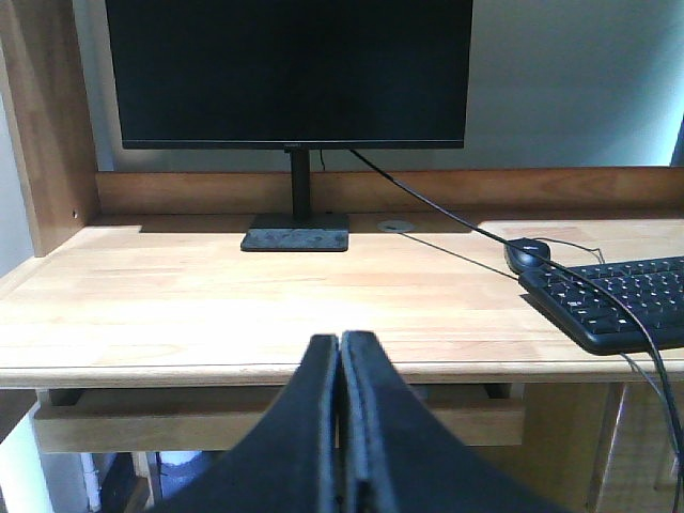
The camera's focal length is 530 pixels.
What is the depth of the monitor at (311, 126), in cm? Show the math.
Actual span ≈ 52.7 cm
Edge pixels: (121, 126), (465, 126)
Apparent span = 465 - 121 = 344 px
Depth = focal length × actual span / apparent span = 530 × 52.7 / 344 = 81.2 cm
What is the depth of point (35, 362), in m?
0.547
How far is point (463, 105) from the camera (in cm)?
81.0
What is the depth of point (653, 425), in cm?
58.9
